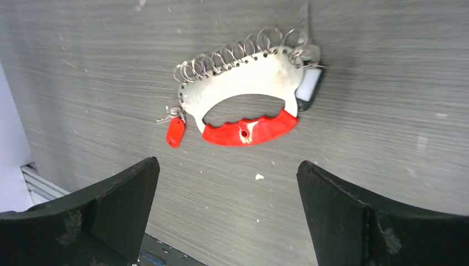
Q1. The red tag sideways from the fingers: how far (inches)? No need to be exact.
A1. Left 3in.

